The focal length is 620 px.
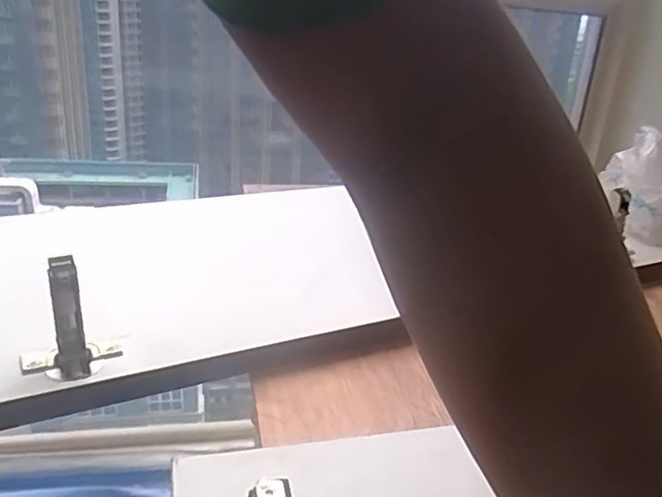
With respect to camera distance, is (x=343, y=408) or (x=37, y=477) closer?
(x=343, y=408)

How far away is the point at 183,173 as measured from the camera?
0.550m

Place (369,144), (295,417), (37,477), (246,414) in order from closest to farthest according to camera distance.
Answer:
(369,144) < (295,417) < (246,414) < (37,477)

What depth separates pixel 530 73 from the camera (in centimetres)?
22.4

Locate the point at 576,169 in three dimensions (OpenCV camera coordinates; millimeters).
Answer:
(90, -29, 224)

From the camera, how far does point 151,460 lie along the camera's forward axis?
3.750 ft

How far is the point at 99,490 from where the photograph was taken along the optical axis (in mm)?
1108

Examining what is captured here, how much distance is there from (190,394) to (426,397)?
65.3 centimetres

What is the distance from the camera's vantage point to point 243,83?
1.713 feet

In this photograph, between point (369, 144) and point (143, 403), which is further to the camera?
point (143, 403)

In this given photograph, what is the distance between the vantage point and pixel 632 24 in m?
1.151

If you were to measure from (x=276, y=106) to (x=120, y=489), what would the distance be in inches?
33.94

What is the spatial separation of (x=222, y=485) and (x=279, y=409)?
0.091m

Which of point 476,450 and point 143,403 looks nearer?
point 476,450

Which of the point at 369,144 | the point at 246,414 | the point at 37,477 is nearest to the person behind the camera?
the point at 369,144

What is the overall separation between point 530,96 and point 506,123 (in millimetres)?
13

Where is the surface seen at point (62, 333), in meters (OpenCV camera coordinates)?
(-0.173, 0.055, 0.411)

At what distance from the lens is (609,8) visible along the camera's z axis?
123.0cm

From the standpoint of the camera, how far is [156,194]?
1.846 ft

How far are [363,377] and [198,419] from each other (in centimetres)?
62.0

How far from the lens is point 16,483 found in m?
1.105

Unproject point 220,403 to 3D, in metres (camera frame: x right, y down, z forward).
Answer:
(-0.174, 0.245, 0.999)

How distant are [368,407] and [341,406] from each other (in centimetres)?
1.9
